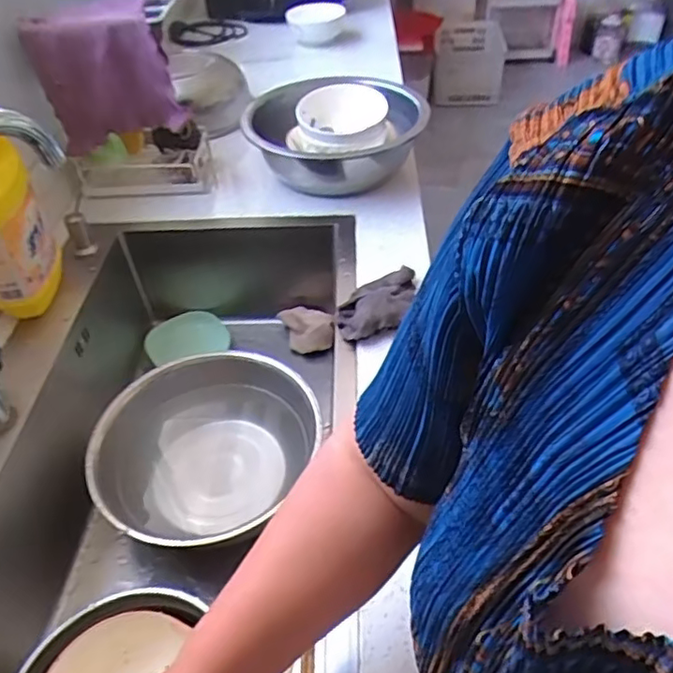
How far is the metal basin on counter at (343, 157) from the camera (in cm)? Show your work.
Edge pixels: (240, 122), (428, 122)
Real span ~ 32.1 cm
Apparent span = 428 - 240 = 188 px
Focal length ~ 600 px
Depth = focal length * real span / apparent span = 600 * 32.1 / 188 = 102.4 cm
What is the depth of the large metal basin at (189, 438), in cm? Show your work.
Edge pixels: (88, 442), (321, 442)
Real span ~ 30.5 cm
Apparent span = 321 - 88 = 233 px
Depth = focal length * real span / apparent span = 600 * 30.5 / 233 = 78.5 cm
